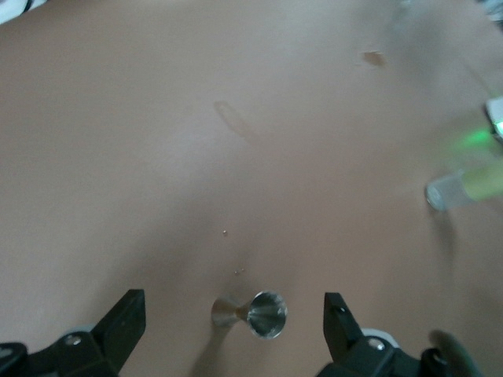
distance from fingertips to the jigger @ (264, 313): 7.7 inches
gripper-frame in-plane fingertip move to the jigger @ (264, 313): right by 0.9 inches, down by 3.6 inches
